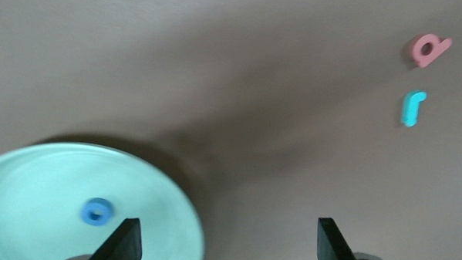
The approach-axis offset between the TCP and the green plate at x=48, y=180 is 8.0 centimetres.
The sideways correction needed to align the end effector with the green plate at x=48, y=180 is 15.5 centimetres to the left.
